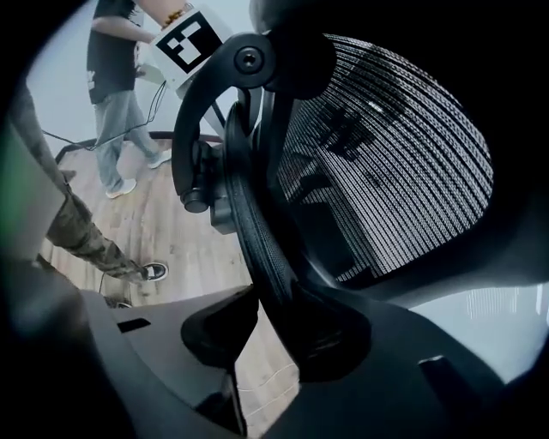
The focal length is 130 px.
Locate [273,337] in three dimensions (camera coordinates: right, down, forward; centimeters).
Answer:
(-1.8, 85.0, 72.9)

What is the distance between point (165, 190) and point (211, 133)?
0.895 m

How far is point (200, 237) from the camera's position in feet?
2.837

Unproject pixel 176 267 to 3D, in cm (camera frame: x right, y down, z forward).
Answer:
(-64.5, 32.4, 69.0)

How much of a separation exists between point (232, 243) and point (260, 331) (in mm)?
673

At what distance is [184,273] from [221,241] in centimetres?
34.8

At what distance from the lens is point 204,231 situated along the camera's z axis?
900mm

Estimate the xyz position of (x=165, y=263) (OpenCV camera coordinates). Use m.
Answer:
(-0.718, 0.296, 0.665)

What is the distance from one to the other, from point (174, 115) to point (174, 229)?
123.9 cm

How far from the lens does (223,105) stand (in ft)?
3.474

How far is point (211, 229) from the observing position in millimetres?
932

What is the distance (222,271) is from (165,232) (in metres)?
0.497

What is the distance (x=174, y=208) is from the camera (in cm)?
86.0

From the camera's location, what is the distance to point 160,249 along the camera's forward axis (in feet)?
2.265

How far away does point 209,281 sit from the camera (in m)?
0.751

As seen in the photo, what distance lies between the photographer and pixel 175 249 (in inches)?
29.06

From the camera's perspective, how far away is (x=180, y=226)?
825 mm
